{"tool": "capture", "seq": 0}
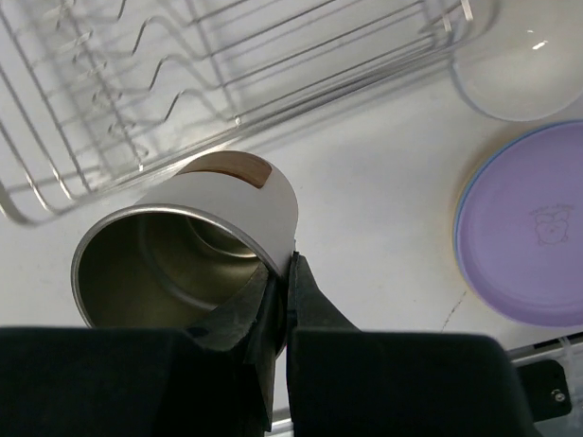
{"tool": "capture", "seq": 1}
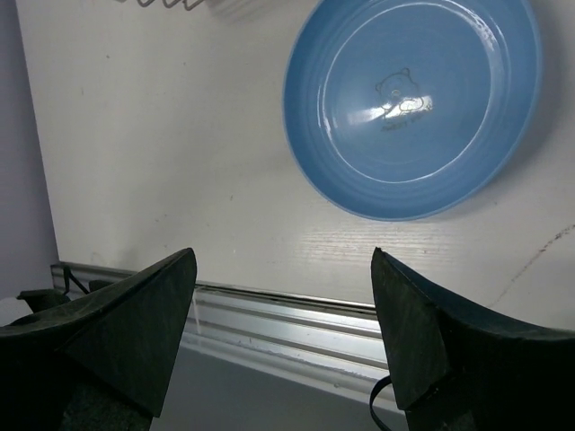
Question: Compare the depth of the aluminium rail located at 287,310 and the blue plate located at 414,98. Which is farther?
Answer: the aluminium rail

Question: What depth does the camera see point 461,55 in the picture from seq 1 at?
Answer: 0.259 m

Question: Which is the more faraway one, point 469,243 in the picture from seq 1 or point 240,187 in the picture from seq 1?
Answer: point 240,187 in the picture from seq 1

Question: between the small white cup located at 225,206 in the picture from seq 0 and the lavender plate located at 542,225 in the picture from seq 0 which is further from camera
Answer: the lavender plate

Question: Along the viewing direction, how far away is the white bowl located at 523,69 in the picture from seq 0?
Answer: 0.349 m

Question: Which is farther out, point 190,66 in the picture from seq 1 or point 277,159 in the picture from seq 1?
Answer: point 190,66 in the picture from seq 1

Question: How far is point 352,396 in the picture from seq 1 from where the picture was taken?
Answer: 0.358 m

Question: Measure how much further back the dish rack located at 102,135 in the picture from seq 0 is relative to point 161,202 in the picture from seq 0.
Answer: 0.268 m

